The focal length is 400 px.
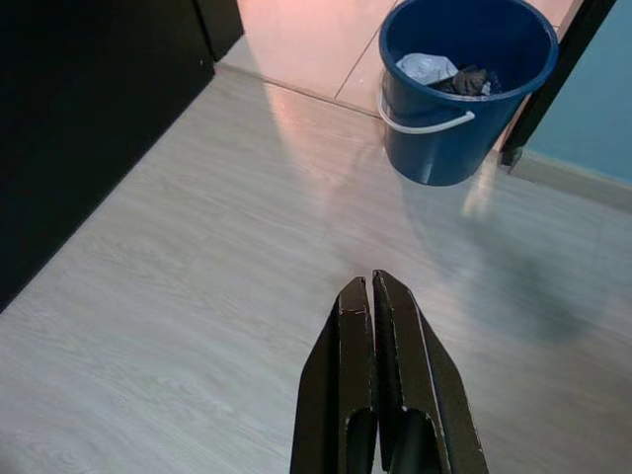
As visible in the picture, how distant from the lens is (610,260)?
80.3cm

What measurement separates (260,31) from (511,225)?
848 millimetres

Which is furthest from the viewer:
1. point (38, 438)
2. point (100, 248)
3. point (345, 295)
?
point (100, 248)

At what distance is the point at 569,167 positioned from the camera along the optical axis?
81.5cm

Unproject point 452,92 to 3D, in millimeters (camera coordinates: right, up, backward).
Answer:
(252, 274, -771)

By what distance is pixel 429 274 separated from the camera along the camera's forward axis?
797 millimetres

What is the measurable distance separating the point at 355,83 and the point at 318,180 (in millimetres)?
311

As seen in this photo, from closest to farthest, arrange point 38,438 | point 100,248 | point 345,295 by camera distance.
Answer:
point 345,295
point 38,438
point 100,248

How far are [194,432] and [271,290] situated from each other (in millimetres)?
275

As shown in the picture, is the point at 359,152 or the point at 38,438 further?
the point at 359,152

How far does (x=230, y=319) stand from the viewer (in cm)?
76.3

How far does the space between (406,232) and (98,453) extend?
67.9 centimetres

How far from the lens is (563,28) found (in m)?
0.693

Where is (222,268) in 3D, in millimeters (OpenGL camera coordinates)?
(-198, -65, -813)

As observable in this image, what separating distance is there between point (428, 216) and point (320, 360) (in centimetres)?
80.7

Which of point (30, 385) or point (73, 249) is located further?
point (73, 249)

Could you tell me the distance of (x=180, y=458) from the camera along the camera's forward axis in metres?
0.655

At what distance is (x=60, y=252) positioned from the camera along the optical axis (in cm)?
83.4

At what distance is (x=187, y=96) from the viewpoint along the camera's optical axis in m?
0.993

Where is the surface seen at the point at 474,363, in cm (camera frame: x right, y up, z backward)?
(27.3, -22.9, -71.8)

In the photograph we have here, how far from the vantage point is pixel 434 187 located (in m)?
0.885

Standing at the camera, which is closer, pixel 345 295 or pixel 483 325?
pixel 345 295

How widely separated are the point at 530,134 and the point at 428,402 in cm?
86.4
